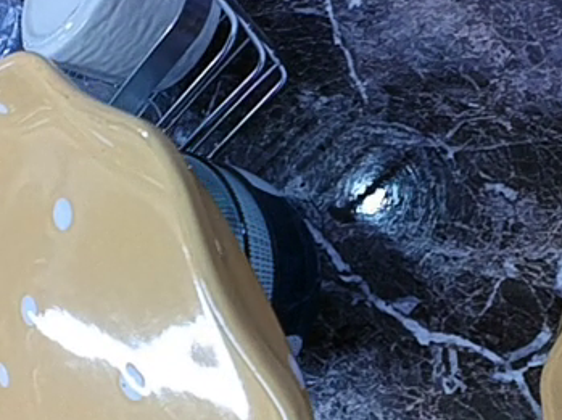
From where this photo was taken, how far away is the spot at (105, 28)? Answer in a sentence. The spot at (105, 28) sits 26.0 centimeters from the camera.
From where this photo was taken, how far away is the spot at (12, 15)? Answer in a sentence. The spot at (12, 15) sits 30.3 centimeters from the camera.
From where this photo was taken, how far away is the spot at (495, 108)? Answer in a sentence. The spot at (495, 108) sits 24.0 centimeters from the camera.
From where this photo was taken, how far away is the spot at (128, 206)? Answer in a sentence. The spot at (128, 206) sits 11.4 centimeters from the camera.
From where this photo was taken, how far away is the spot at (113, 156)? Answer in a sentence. The spot at (113, 156) sits 11.3 centimeters from the camera.
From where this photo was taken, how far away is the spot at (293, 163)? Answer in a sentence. The spot at (293, 163) sits 30.0 centimeters from the camera.
